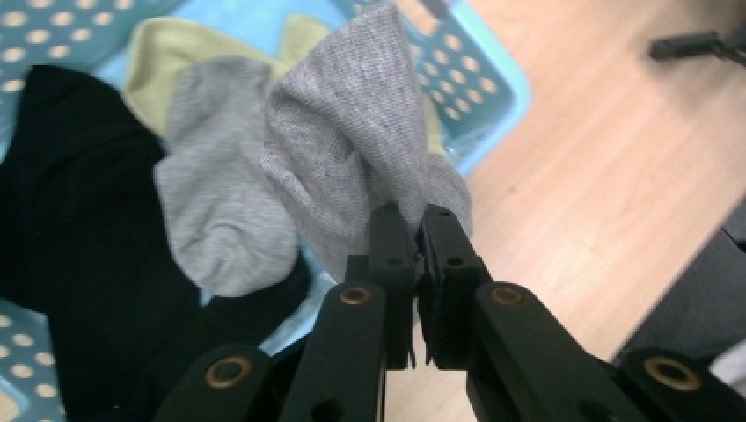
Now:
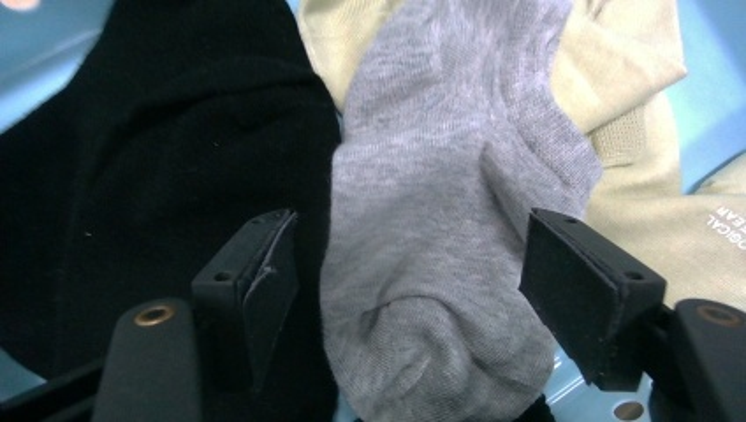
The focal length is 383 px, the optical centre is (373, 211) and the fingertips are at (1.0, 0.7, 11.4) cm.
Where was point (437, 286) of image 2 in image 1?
[227, 218]
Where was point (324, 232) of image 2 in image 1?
[159, 205]
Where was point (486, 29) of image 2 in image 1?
[231, 81]
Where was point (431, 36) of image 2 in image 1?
[199, 93]
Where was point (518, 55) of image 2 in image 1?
[247, 92]
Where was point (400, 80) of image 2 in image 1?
[189, 119]
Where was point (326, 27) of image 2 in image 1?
[145, 96]
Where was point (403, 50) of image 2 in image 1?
[185, 103]
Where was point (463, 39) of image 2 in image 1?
[219, 90]
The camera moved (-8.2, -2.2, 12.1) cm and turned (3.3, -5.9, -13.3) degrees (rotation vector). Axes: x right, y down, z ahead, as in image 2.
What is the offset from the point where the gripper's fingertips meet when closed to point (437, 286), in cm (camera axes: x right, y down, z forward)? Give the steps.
In image 1: (227, 218)
Lens distortion: small
Corrected for the turn = (227, 218) rotated by (-3.3, 5.9, 13.3) degrees = (270, 211)
Shift in x = 270 - 437 = -167 px
Pixels from centre = 270 - 373 = -103 px
Depth = (focal length × move right - pixels from centre × move ahead) / shift = (383 × (-8.2) - (-103) × 12.1) / (-167) = (-3140.6 - (-1246.3)) / (-167) = -1894.3 / (-167) = 11.3 cm
Right of the camera = (x - centre x) × depth / focal length = (437 - 373) × 11.3 / 383 = 1.9 cm
Down from the camera = (y - centre y) × depth / focal length = (286 - 211) × 11.3 / 383 = 2.2 cm
From the fingertips = (right, down, depth) - fingertips = (1.9, 2.2, 11.3) - (1.0, 0.7, 11.4) = (0.9, 1.5, -0.1) cm
Between the fingers? maybe
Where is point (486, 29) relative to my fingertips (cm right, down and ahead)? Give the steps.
In image 1: (231, 81)
Lens distortion: small
Corrected for the turn = (231, 81) rotated by (-3.3, 5.9, 13.3) degrees = (306, 85)
Shift in x = 306 - 486 = -180 px
Pixels from centre = 306 - 373 = -67 px
Depth = (focal length × move right - pixels from centre × move ahead) / shift = (383 × (-8.2) - (-67) × 12.1) / (-180) = (-3140.6 - (-810.7)) / (-180) = -2329.9 / (-180) = 12.9 cm
Right of the camera = (x - centre x) × depth / focal length = (486 - 373) × 12.9 / 383 = 3.8 cm
Down from the camera = (y - centre y) × depth / focal length = (29 - 211) × 12.9 / 383 = -6.1 cm
From the fingertips = (right, down, depth) - fingertips = (3.8, -6.1, 12.9) - (1.0, 0.7, 11.4) = (2.8, -6.8, 1.5) cm
Between the fingers? no
